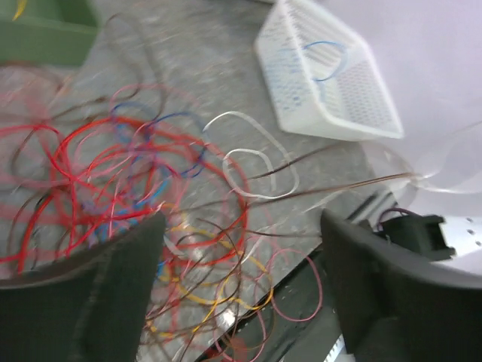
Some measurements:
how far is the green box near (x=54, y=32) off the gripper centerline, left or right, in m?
0.162 m to the left
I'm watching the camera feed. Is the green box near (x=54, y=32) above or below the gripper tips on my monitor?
above
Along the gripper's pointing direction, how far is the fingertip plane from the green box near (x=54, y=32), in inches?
7.0 in
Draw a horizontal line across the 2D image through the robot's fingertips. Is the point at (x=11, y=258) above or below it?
below
